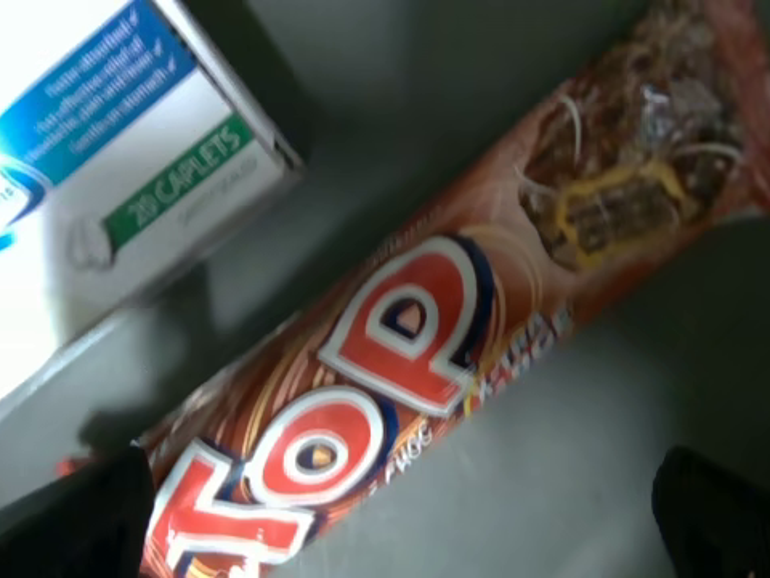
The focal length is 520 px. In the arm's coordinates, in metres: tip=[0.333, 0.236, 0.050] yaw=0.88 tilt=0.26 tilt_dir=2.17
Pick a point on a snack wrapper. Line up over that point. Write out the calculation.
Snack wrapper: pixel (658, 150)
Spot straight below the gripper: (392, 450)
Gap right in the image ≈ 0.052 m
Gap up in the image ≈ 0.058 m
Image right, in the arm's axes = (cos(yaw), sin(yaw)) = (cos(0.88), sin(0.88)) = (0.637, 0.771)
Image up, in the arm's axes = (-sin(yaw), cos(yaw)) = (-0.771, 0.637)
Move = gap right · image right + gap up · image up = 0.052 · (0.637, 0.771) + 0.058 · (-0.771, 0.637) = (-0.012, 0.077) m
Target = tip + move = (0.333, 0.236) + (-0.012, 0.077) = (0.321, 0.313) m
Length of the move = √((-0.012)² + 0.077²) = 0.078 m
Lined up before moving (within 0.02 m)? 0.078 ≥ 0.02, so no
